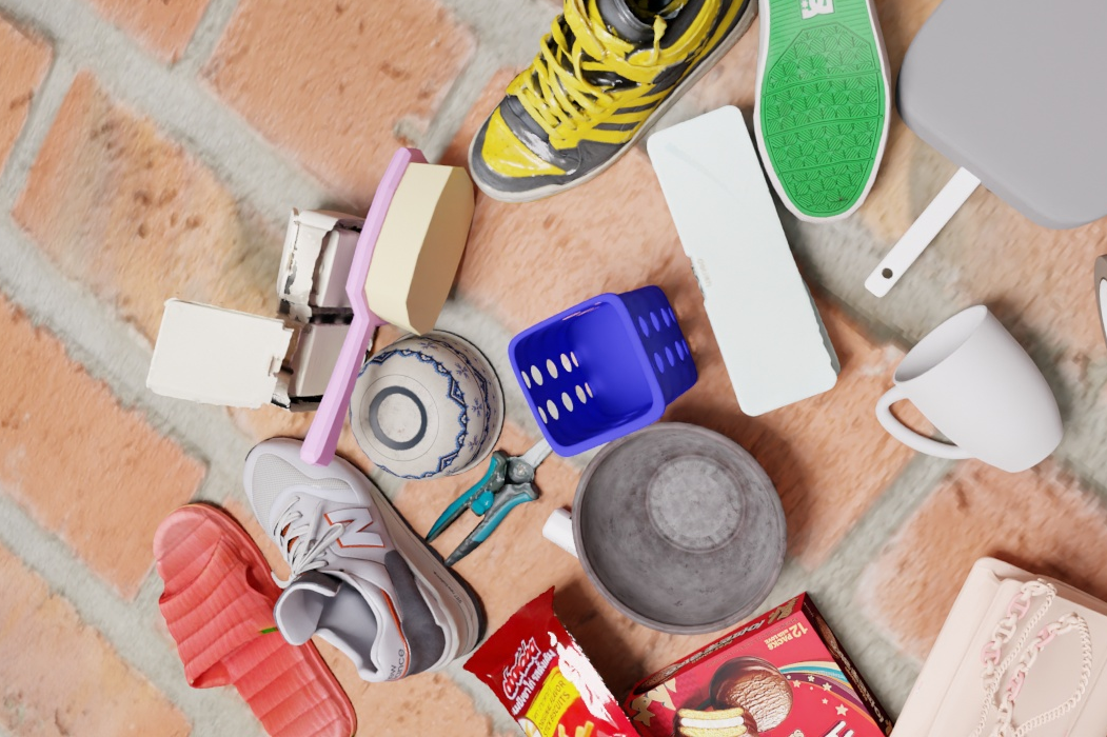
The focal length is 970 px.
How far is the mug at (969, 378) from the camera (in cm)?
61.2
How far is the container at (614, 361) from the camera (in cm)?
64.2
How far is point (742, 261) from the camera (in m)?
0.603
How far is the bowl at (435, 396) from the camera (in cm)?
72.0
